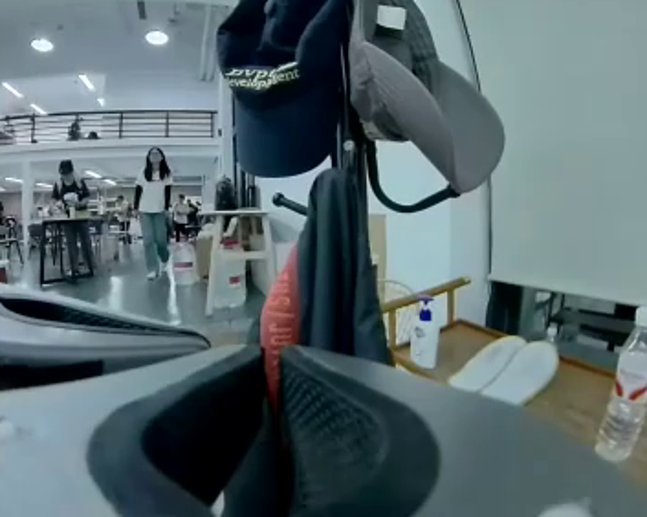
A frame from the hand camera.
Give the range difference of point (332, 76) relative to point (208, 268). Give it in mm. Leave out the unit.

-2476

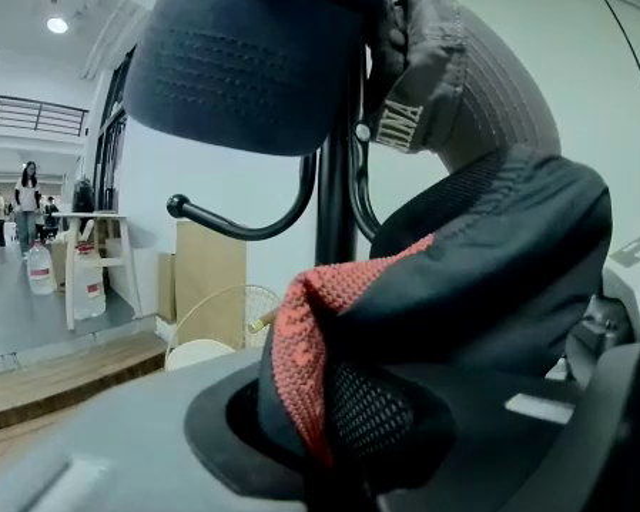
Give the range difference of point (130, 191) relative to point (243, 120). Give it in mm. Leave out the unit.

1452

